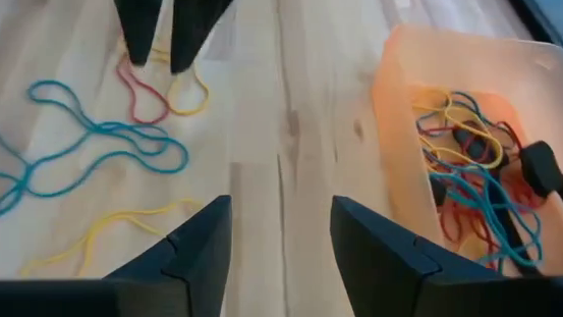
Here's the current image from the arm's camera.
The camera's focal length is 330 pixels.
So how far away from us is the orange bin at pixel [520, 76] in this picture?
14.1 inches
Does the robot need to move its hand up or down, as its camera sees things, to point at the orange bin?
up
